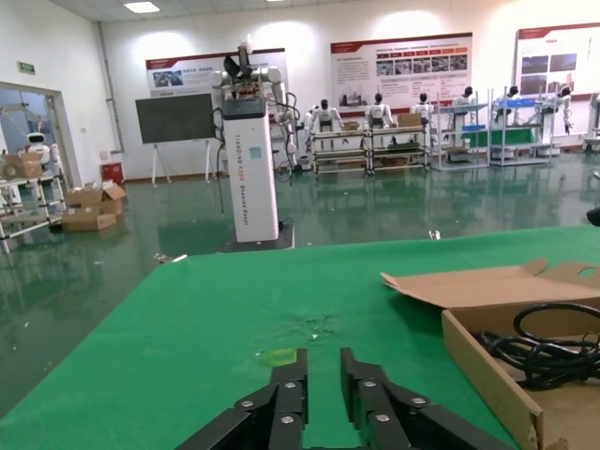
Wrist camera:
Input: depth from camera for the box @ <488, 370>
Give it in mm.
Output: about 374 mm
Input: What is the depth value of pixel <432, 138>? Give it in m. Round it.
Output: about 5.99 m
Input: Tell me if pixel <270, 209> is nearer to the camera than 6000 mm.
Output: yes
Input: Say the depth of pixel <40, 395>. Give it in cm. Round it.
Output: about 48 cm
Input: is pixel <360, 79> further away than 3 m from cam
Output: yes
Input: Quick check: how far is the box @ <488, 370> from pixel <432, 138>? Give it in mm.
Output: about 6158 mm
